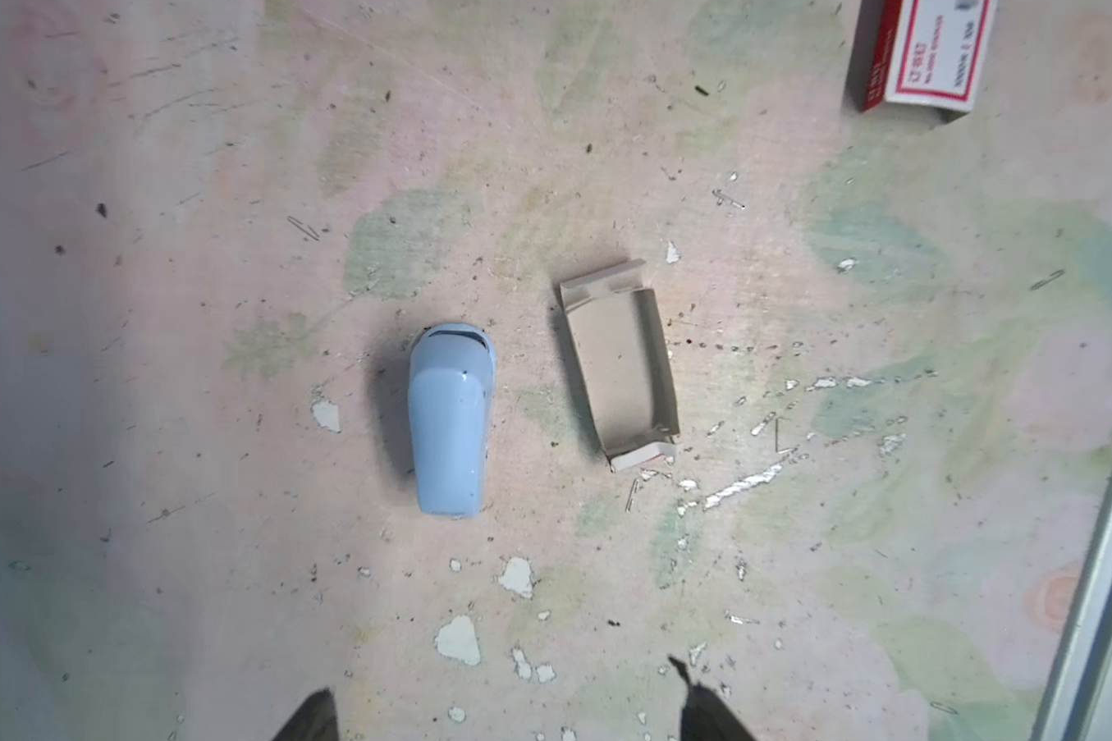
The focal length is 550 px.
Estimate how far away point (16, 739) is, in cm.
23.1
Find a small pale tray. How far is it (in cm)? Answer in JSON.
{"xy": [622, 364], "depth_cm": 20.4}
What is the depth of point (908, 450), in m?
0.212
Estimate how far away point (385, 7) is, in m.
0.182
